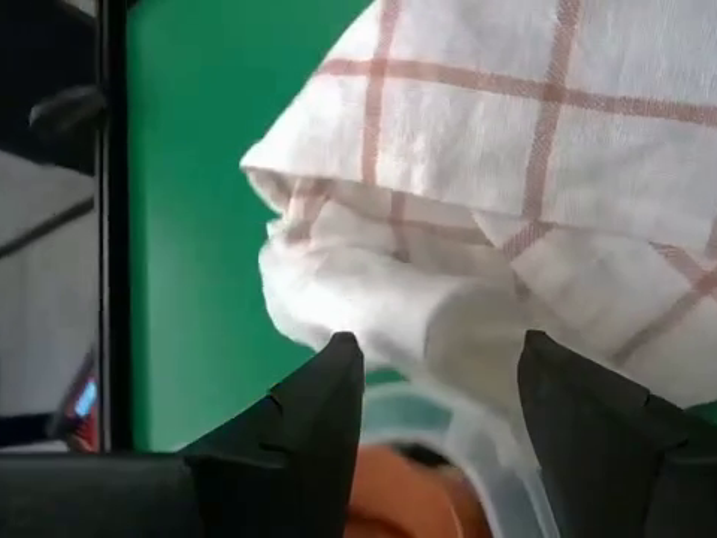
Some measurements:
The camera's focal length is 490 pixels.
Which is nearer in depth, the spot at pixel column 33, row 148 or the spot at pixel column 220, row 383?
The spot at pixel column 220, row 383.
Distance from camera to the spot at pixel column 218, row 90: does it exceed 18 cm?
Yes.
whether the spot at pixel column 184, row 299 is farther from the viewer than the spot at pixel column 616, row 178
Yes.
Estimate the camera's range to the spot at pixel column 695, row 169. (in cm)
Around 15.7 cm.
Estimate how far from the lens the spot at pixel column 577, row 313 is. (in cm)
Around 18.2 cm.
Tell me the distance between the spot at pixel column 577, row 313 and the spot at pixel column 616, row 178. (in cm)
Around 5.2 cm.
